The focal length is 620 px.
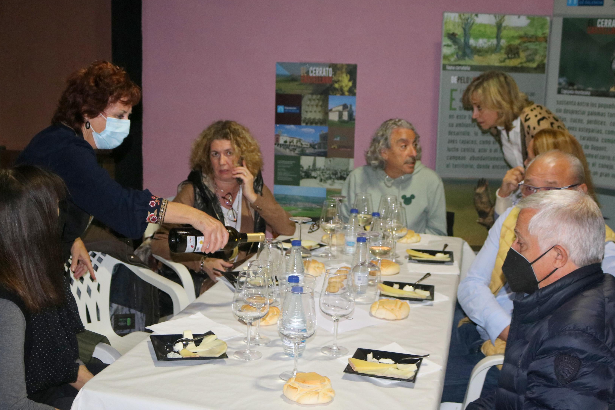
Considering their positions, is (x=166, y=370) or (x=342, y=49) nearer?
(x=166, y=370)

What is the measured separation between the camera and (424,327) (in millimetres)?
2198

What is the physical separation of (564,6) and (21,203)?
169 inches

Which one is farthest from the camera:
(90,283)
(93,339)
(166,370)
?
(90,283)

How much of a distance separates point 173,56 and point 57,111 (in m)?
2.79

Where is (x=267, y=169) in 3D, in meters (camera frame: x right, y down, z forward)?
(-0.35, -0.31, 5.45)

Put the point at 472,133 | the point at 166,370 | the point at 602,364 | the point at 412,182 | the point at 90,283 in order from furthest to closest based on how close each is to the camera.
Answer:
the point at 472,133, the point at 412,182, the point at 90,283, the point at 166,370, the point at 602,364

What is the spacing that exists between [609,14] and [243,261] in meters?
3.34

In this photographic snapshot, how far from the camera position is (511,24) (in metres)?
4.79

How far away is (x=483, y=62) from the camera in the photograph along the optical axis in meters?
4.84

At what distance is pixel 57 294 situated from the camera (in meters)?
1.90

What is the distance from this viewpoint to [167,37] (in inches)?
211

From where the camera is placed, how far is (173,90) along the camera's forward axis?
542 centimetres

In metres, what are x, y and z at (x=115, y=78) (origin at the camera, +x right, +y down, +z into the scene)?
(-0.83, -0.55, 2.71)

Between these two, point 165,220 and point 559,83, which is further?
point 559,83

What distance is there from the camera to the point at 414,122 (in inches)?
203

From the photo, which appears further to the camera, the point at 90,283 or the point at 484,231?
the point at 484,231

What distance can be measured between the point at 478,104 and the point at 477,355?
227cm

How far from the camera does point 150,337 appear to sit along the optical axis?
6.46 ft

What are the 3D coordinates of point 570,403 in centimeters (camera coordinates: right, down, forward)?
(60, 45, 139)

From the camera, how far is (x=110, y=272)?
307 centimetres

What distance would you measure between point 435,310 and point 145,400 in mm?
1210

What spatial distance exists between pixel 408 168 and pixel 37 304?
2.75 m
